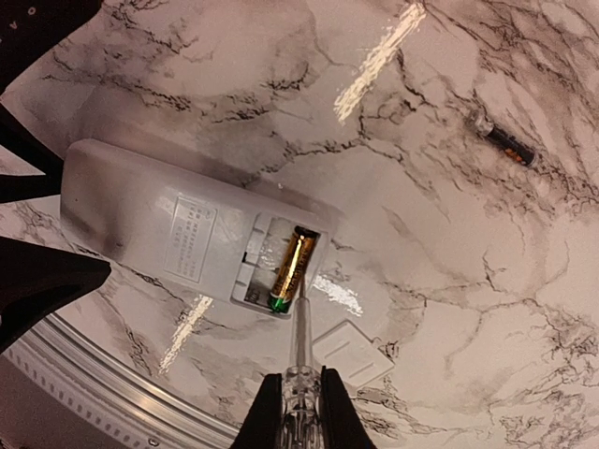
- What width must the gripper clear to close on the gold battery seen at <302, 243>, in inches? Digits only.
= 0.4
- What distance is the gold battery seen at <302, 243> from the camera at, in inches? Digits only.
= 5.4
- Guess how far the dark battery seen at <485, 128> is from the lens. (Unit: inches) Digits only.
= 4.7
